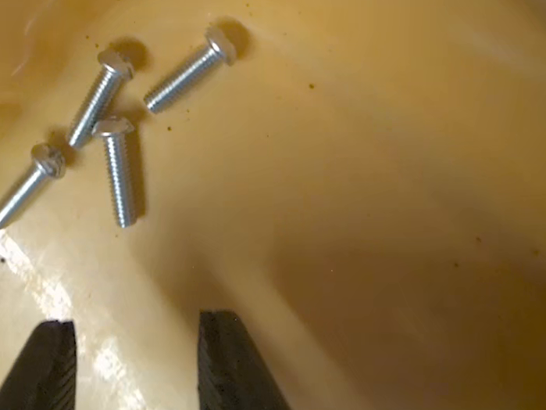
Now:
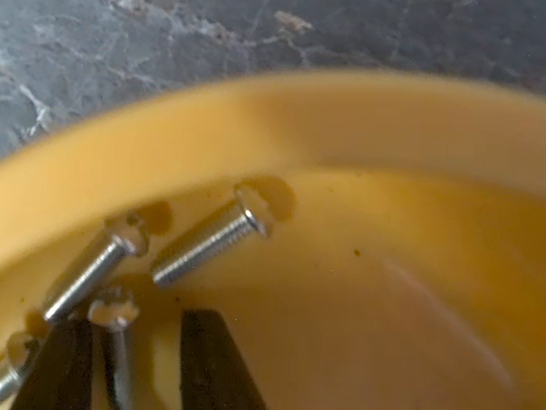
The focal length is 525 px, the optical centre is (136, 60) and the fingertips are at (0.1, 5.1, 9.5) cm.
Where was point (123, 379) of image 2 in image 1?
[121, 175]
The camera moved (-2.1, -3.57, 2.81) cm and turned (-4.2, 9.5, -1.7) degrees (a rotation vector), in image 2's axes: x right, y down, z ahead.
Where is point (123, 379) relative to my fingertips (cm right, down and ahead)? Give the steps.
In image 1: (121, 175)
Lens distortion: small
With the camera's turn undone = (121, 175) rotated by (4.2, -9.5, 1.7) degrees = (31, 135)
Shift in y = 135 - 379 = -244 px
Pixels from centre = 135 - 60 = 75 px
Depth = (focal length * move down - pixels from centre * move ahead) / shift = (525 * (-3.57) - 75 * 2.81) / (-244) = (-1874.25 - 210.75) / (-244) = -2085 / (-244) = 8.5 cm
Right of the camera ≈ -0.2 cm
Down from the camera ≈ 4.8 cm
Offset = (right, down, depth) - fingertips = (-0.2, 4.8, 8.5) - (0.1, 5.1, 9.5) = (-0.3, -0.3, -1.0) cm
Is that point where the fingertips would close? yes
